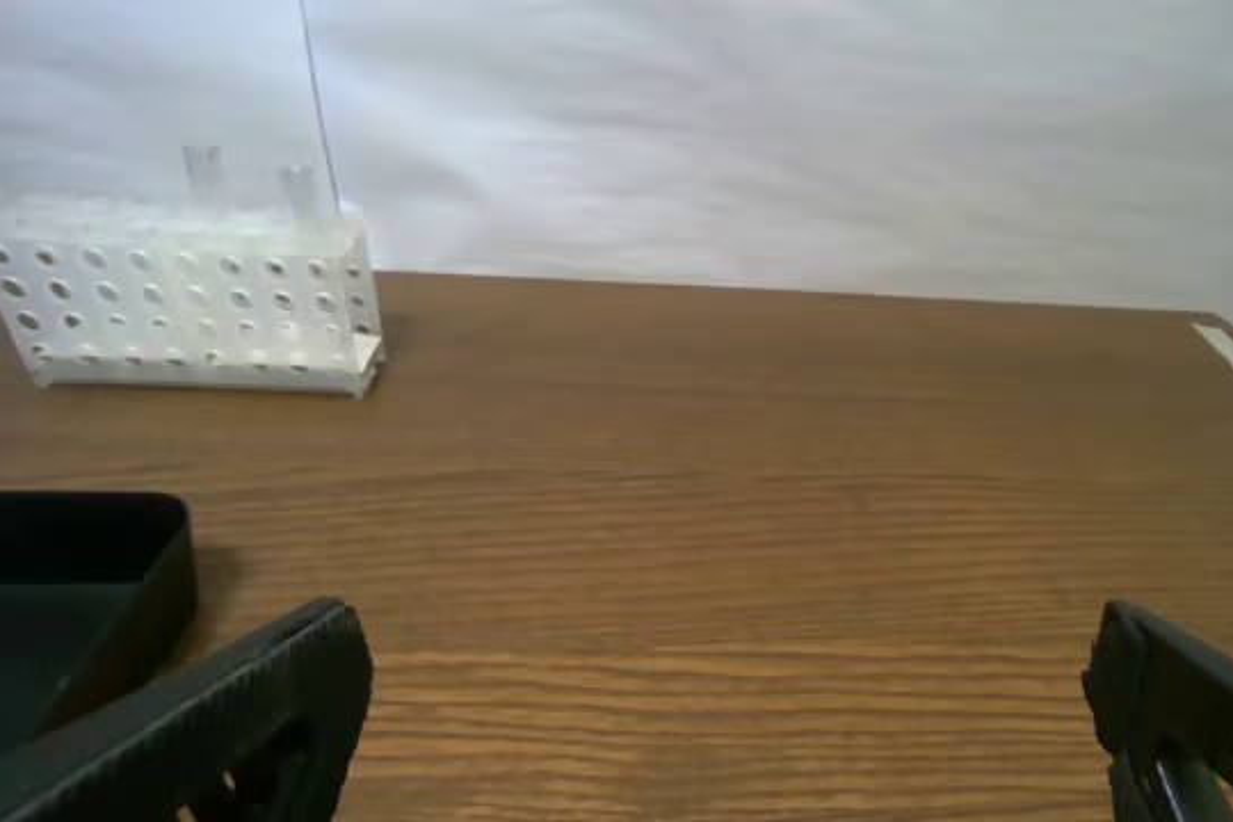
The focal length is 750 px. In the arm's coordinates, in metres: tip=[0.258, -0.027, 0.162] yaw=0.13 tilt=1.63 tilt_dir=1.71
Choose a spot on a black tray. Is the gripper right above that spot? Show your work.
Black tray: pixel (92, 569)
Going straight down, the gripper lands: below the image
Error right in the image ≈ -0.254 m
Error up in the image ≈ 0.139 m
Image right, in the arm's axes = (cos(yaw), sin(yaw)) = (cos(0.13), sin(0.13)) = (0.992, 0.130)
Image up, in the arm's axes = (-sin(yaw), cos(yaw)) = (-0.130, 0.992)
Move = error right × image right + error up × image up = -0.254 × (0.992, 0.130) + 0.139 × (-0.130, 0.992) = (-0.270, 0.105) m
Target = tip + move = (0.258, -0.027) + (-0.270, 0.105) = (-0.012, 0.078) m
Length of the move = √((-0.270)² + 0.105²) = 0.290 m
Lined up (within 0.02 m)? 0.290 ≥ 0.02, so no
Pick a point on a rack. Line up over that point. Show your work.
Rack: pixel (195, 297)
Going straight down, the gripper lands: below the image
Error right in the image ≈ -0.302 m
Error up in the image ≈ 0.290 m
Image right, in the arm's axes = (cos(yaw), sin(yaw)) = (cos(0.13), sin(0.13)) = (0.992, 0.130)
Image up, in the arm's axes = (-sin(yaw), cos(yaw)) = (-0.130, 0.992)
Move = error right × image right + error up × image up = -0.302 × (0.992, 0.130) + 0.290 × (-0.130, 0.992) = (-0.337, 0.248) m
Target = tip + move = (0.258, -0.027) + (-0.337, 0.248) = (-0.079, 0.221) m
Length of the move = √((-0.337)² + 0.248²) = 0.418 m
Already lined up (within 0.02 m)? 0.418 ≥ 0.02, so no
